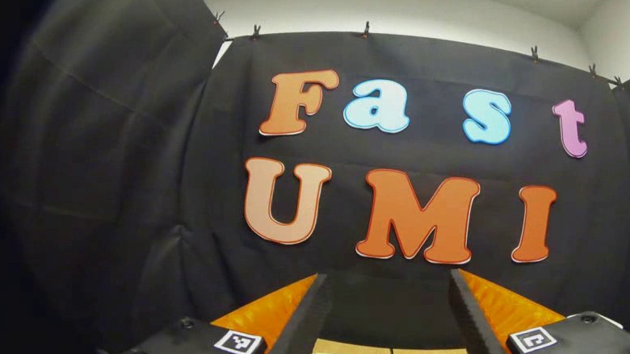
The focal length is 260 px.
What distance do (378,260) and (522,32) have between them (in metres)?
2.44

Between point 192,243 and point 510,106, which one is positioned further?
point 192,243

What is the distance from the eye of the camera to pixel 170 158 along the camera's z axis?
0.89m

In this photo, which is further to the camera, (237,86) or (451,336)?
(237,86)

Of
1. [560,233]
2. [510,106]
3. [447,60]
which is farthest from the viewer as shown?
[447,60]

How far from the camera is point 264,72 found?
3.368ft

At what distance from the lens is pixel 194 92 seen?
1.02 m

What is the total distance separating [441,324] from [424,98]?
34.03 inches

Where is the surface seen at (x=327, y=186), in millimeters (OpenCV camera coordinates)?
(39, 35, 820)

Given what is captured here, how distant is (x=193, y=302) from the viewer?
32.30 inches

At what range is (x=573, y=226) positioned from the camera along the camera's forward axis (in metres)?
0.49

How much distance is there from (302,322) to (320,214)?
70.7 centimetres

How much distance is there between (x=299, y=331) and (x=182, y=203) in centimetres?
95.3

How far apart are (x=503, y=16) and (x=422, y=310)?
2.65m

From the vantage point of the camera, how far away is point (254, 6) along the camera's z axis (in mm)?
1944

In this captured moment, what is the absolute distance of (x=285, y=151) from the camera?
89.6 cm

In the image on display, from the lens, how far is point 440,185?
0.70 m

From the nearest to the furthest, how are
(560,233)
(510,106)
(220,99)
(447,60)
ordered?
(560,233) < (510,106) < (447,60) < (220,99)

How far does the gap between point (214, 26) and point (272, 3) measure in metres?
1.23

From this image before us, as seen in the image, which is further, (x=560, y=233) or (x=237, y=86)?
(x=237, y=86)

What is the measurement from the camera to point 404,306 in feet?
2.21

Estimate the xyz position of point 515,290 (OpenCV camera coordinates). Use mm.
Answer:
(563, 416, 528)

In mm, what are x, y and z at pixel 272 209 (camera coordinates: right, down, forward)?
(-146, 123, 858)
